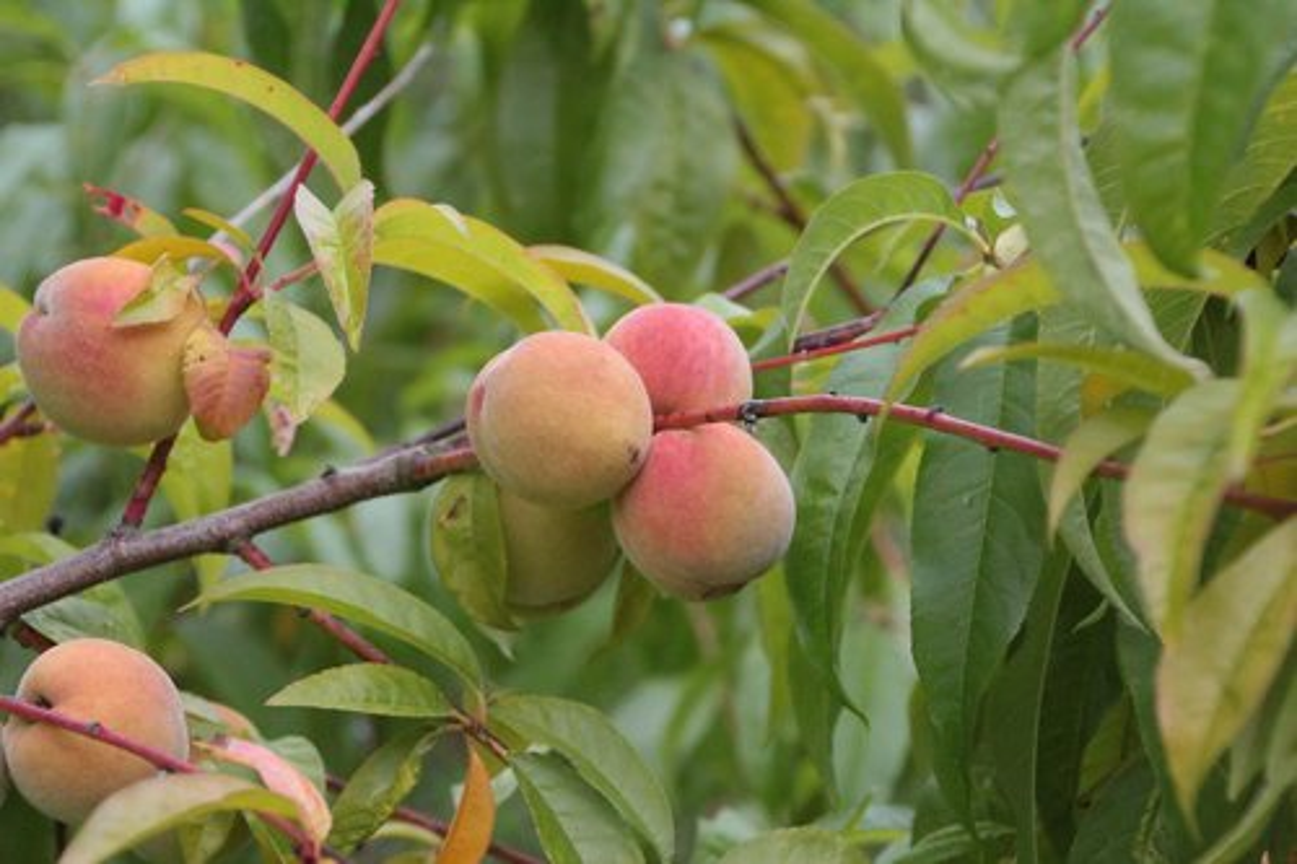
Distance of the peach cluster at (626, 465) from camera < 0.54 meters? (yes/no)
no
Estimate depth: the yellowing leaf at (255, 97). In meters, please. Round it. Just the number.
0.96
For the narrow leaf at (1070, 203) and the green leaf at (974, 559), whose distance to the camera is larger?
green leaf
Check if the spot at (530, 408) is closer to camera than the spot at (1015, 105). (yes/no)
no
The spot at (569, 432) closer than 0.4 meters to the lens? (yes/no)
no
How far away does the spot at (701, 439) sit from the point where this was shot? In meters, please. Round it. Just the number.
0.93
